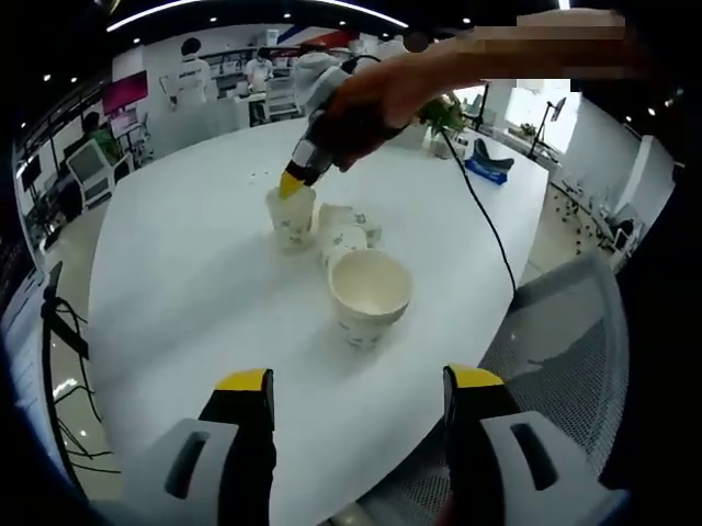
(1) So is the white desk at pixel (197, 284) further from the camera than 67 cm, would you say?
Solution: No
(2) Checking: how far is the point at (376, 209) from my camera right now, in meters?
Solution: 0.455 m
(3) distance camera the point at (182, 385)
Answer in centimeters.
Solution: 18.5 cm
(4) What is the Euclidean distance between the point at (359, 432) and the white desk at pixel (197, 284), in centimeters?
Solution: 29.1 cm
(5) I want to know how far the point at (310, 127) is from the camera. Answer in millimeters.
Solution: 230 mm
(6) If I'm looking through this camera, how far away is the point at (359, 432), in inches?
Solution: 7.4 in
